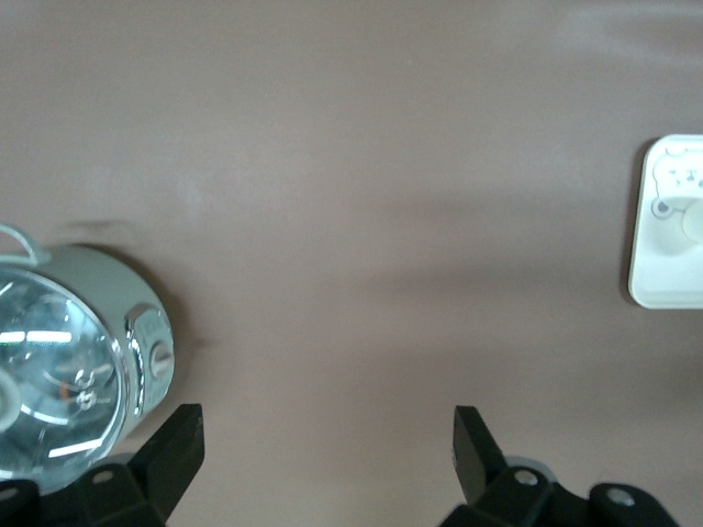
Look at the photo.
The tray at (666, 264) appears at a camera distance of 21.9 inches.
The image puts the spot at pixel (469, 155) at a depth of 20.8 inches.
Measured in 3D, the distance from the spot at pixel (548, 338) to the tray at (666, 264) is 7.1 inches.
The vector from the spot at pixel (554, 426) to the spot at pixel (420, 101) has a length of 18.8 inches.
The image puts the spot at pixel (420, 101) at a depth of 20.3 inches.
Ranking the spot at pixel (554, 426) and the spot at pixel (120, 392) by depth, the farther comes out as the spot at pixel (554, 426).
